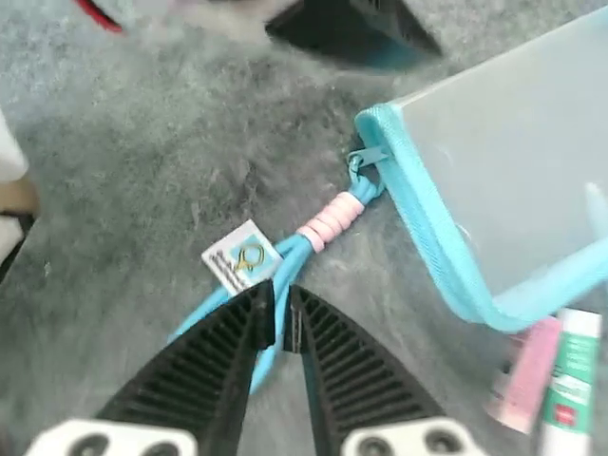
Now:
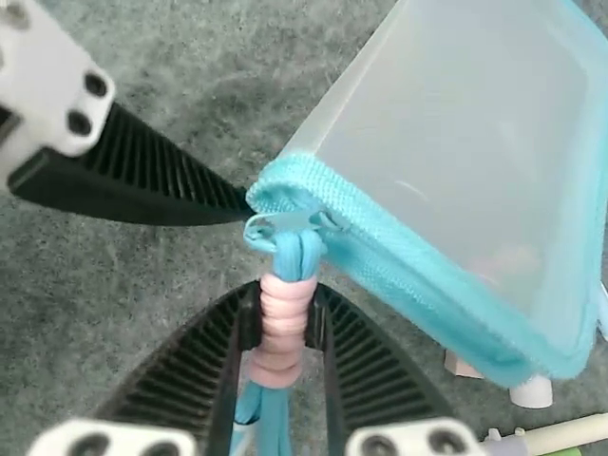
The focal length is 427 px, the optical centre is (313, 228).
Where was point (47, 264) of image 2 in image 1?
[129, 205]
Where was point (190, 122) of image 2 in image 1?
[300, 106]
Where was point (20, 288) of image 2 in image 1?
[97, 220]
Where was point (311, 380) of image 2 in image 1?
hidden
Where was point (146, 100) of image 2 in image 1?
[265, 73]
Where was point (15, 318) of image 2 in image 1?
[85, 249]
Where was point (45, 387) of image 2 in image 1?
[93, 325]
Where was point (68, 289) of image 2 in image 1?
[143, 234]
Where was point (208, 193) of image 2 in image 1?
moved
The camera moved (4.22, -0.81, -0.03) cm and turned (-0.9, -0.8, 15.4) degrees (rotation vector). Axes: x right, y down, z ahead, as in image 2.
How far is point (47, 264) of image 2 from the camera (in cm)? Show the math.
Same point in image 1: (129, 205)
Lens distortion: small
Without the rotation = (129, 205) rotated by (0.9, 0.8, -15.4) degrees = (136, 247)
Shift in x = 136 - 47 = 89 px
Pixels from centre = 136 - 313 = -177 px
Depth = (focal length * move right - pixels from centre * move ahead) / shift = (427 * 4.22 - (-177) * (-0.03)) / 89 = (1801.94 - 5.31) / 89 = 1796.63 / 89 = 20.2 cm
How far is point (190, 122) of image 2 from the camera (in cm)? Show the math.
Same point in image 1: (300, 106)
Lens distortion: small
Without the rotation = (300, 106) rotated by (0.9, 0.8, -15.4) degrees = (273, 106)
Shift in x = 273 - 190 = 83 px
Pixels from centre = 273 - 313 = -40 px
Depth = (focal length * move right - pixels from centre * move ahead) / shift = (427 * 4.22 - (-40) * (-0.03)) / 83 = (1801.94 - 1.2) / 83 = 1800.74 / 83 = 21.7 cm
